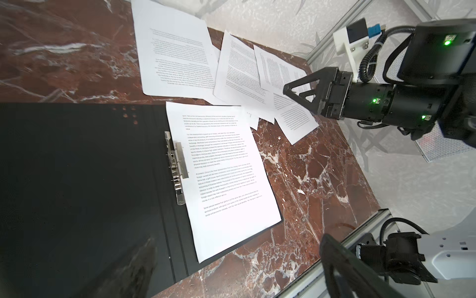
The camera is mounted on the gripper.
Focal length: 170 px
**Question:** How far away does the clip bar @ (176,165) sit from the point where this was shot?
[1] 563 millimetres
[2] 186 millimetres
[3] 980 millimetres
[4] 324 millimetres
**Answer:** 4

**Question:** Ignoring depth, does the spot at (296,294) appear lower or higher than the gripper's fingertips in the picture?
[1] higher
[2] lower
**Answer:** 2

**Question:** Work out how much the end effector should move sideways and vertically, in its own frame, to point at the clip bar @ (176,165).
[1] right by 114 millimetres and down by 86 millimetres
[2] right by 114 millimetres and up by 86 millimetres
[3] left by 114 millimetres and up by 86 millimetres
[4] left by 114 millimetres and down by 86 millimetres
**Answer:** 4

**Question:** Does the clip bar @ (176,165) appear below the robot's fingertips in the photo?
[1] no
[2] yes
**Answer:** 1

